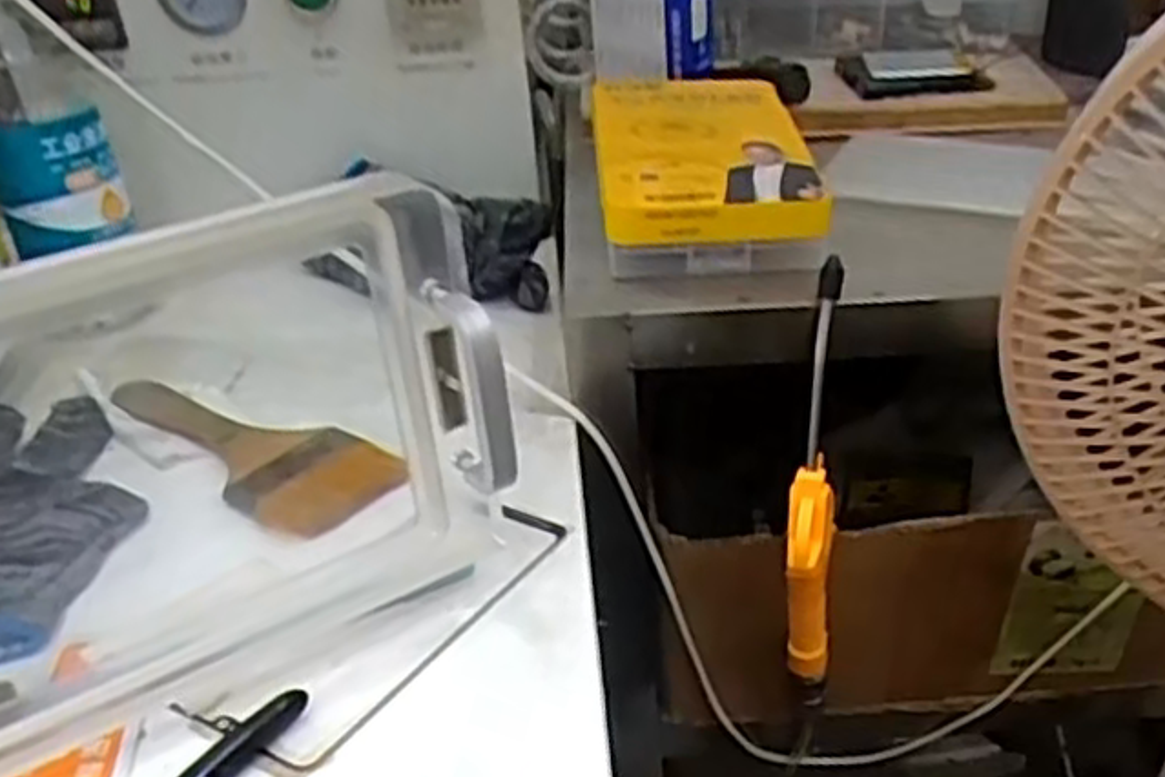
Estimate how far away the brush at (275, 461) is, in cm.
51.9
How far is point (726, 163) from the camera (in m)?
0.589
